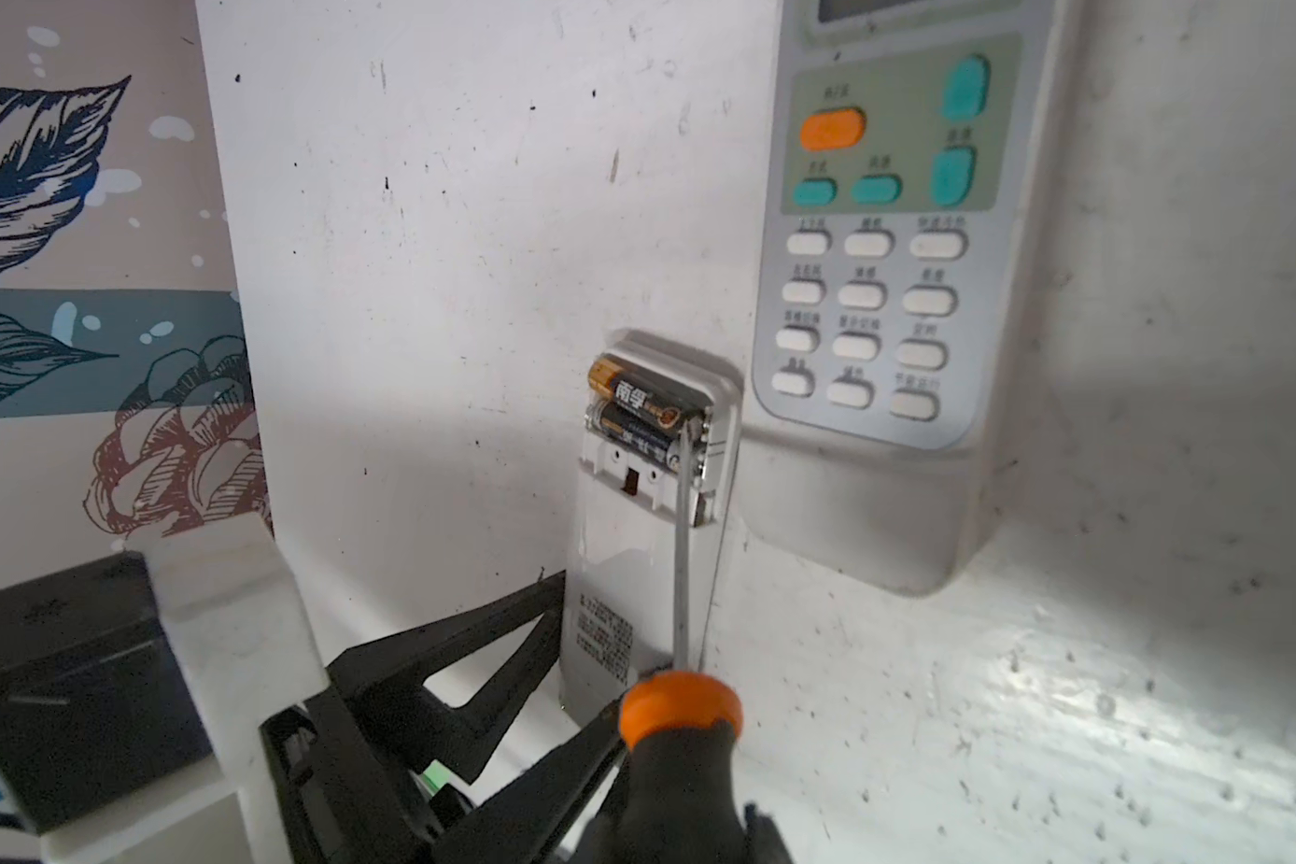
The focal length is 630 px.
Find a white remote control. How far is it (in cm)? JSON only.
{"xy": [928, 28], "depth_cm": 10.8}
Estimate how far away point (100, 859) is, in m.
0.105
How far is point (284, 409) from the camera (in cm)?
44.7
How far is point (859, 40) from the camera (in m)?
0.116
